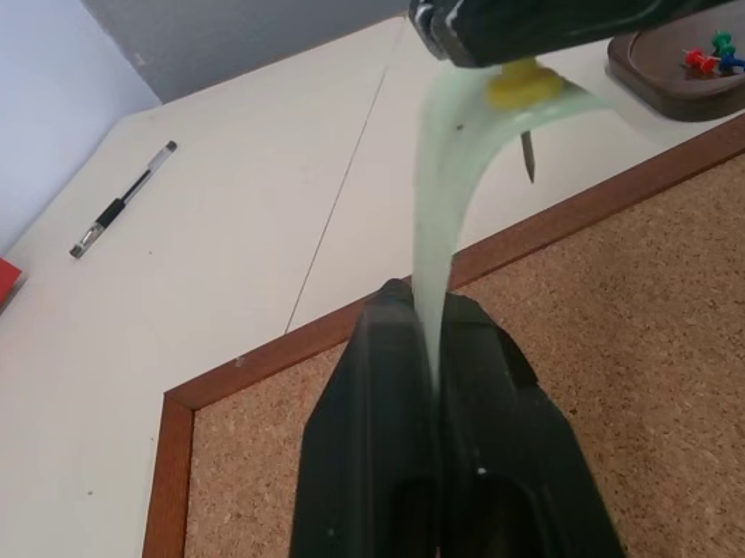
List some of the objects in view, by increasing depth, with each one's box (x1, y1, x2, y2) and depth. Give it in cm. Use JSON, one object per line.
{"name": "green push pin", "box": [711, 31, 735, 58], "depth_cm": 25.4}
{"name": "red push pin", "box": [685, 49, 720, 73], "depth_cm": 25.6}
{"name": "black pen", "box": [70, 141, 177, 259], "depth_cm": 48.5}

